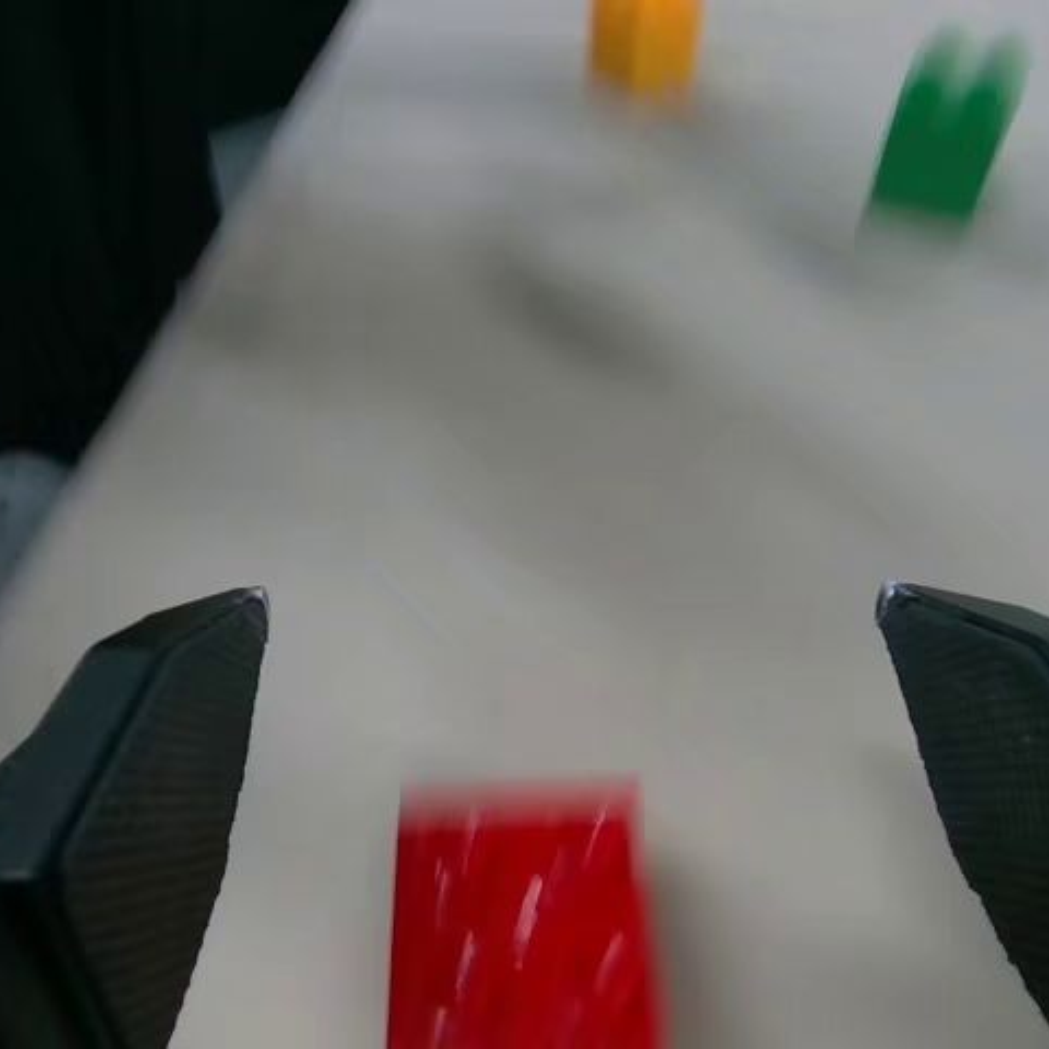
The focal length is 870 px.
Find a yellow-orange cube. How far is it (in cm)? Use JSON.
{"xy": [647, 42], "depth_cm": 31.4}
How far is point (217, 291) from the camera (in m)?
0.26
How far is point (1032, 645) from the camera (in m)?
0.08
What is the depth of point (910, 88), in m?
0.24
